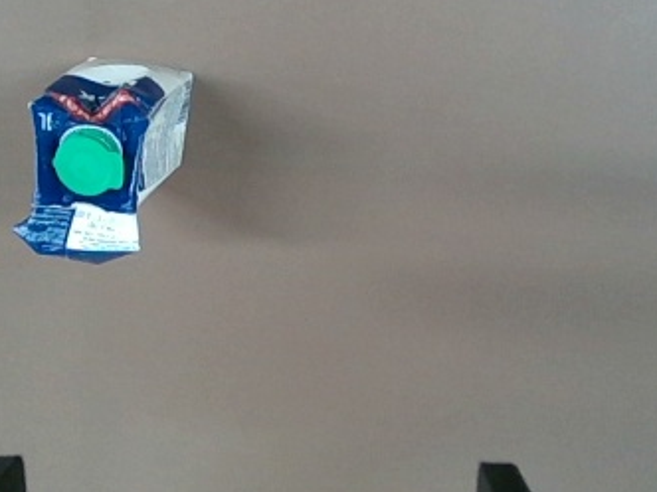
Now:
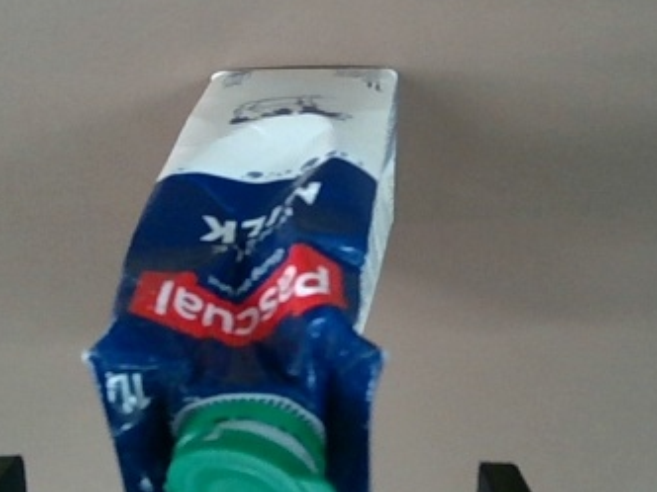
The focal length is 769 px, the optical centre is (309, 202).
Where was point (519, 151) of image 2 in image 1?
[256, 130]
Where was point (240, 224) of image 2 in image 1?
[97, 96]
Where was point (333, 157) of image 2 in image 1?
[145, 76]
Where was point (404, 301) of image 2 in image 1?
[183, 218]
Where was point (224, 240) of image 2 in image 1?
[89, 99]
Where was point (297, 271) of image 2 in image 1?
[121, 96]
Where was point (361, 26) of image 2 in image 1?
[176, 45]
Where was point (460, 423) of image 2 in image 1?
[209, 309]
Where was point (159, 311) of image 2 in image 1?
[60, 101]
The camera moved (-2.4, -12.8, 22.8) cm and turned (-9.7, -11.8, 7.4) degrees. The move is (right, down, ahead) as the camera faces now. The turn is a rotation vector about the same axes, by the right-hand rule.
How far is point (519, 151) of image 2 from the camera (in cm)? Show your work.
In image 1: (256, 130)
Lens distortion: small
Without the rotation = (256, 130) rotated by (9.7, 11.8, -7.4) degrees = (398, -8)
Parallax in y = -8 - 151 = -159 px
Pixels from centre = -8 - 202 = -210 px
Depth = (focal length × move down - pixels from centre × move ahead) / parallax = (769 × (-12.8) - (-210) × 22.8) / (-159) = (-9843.2 - (-4788)) / (-159) = -5055.2 / (-159) = 31.8 cm
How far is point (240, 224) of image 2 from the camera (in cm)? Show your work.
In image 1: (97, 96)
Lens distortion: small
Without the rotation = (97, 96) rotated by (9.7, 11.8, -7.4) degrees = (236, -16)
Parallax in y = -16 - 224 = -240 px
Pixels from centre = -16 - 202 = -218 px
Depth = (focal length × move down - pixels from centre × move ahead) / parallax = (769 × (-12.8) - (-218) × 22.8) / (-240) = (-9843.2 - (-4970.4)) / (-240) = -4872.8 / (-240) = 20.3 cm
